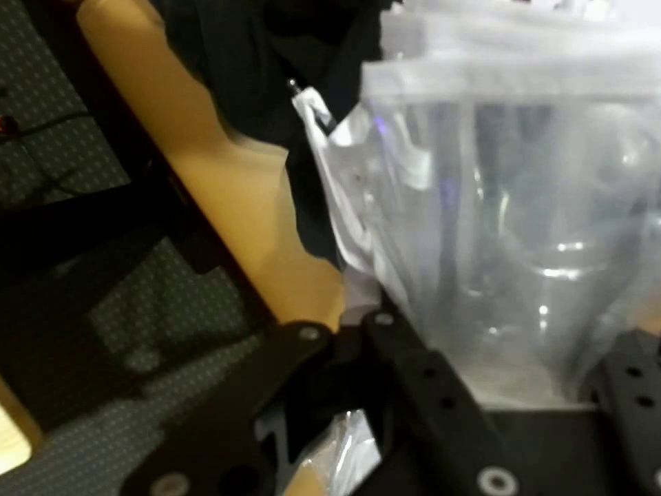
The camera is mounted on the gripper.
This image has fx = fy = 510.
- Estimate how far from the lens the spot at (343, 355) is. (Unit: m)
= 0.119
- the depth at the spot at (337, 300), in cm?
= 72.2
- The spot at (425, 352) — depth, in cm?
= 10.3
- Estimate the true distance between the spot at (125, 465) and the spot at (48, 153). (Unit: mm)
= 811
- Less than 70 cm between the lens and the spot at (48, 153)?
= no
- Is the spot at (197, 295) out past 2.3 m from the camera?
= no
